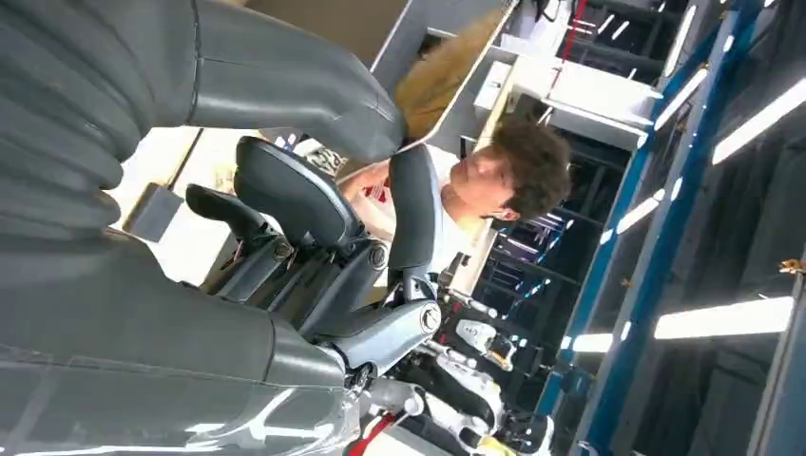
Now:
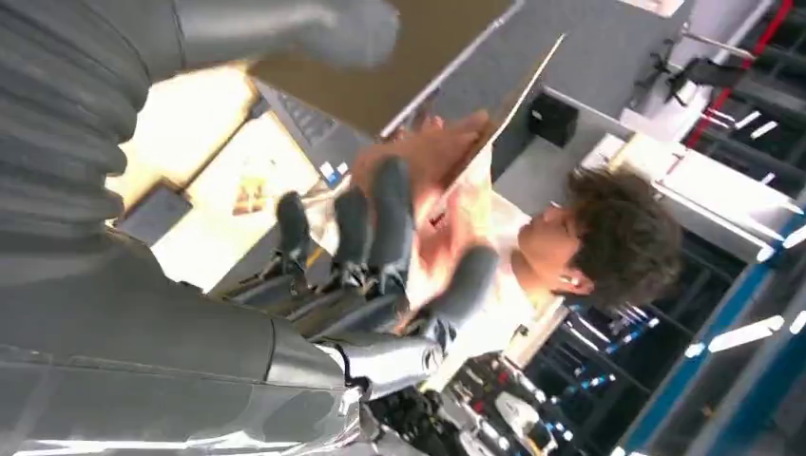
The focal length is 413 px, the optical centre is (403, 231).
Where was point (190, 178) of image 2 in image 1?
[176, 173]
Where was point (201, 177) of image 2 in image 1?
[184, 171]
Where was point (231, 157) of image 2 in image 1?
[204, 148]
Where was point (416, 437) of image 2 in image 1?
[400, 372]
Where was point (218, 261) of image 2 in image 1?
[208, 247]
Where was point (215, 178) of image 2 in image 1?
[194, 169]
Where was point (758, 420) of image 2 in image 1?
[662, 276]
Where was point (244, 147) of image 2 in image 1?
[212, 137]
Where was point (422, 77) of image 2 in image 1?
[375, 43]
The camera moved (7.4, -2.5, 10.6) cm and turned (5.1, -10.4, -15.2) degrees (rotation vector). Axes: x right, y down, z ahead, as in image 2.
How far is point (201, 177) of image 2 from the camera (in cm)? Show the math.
In image 1: (184, 171)
Lens distortion: small
Corrected for the turn = (184, 171) rotated by (-5.1, 10.4, 15.2) degrees = (290, 170)
Shift in x = 290 - 201 = 89 px
Pixels from centre = 290 - 403 = -113 px
Depth = (focal length * move right - pixels from centre * move ahead) / shift = (413 * 7.4 - (-113) * 10.6) / 89 = (3056.2 - (-1197.8)) / 89 = 4254 / 89 = 47.8 cm
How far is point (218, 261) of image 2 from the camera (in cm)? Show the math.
In image 1: (208, 247)
Lens distortion: small
Corrected for the turn = (208, 247) rotated by (-5.1, 10.4, 15.2) degrees = (290, 242)
Shift in x = 290 - 218 = 72 px
Pixels from centre = 290 - 403 = -113 px
Depth = (focal length * move right - pixels from centre * move ahead) / shift = (413 * 7.4 - (-113) * 10.6) / 72 = (3056.2 - (-1197.8)) / 72 = 4254 / 72 = 59.1 cm
